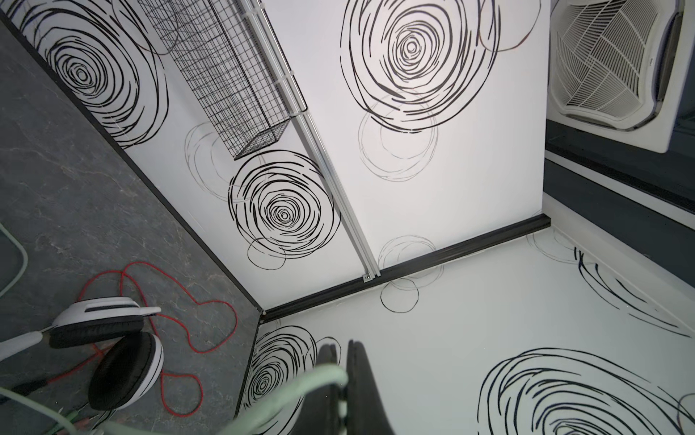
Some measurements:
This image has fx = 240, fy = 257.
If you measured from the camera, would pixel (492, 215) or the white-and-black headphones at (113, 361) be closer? The white-and-black headphones at (113, 361)
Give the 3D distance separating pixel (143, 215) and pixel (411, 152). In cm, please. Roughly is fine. 65 centimeters
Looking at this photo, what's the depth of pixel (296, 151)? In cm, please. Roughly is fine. 61 centimeters
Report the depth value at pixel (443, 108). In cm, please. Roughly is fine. 56 centimeters
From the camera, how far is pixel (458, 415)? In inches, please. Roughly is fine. 19 inches
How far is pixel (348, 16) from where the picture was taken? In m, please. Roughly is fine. 0.47 meters
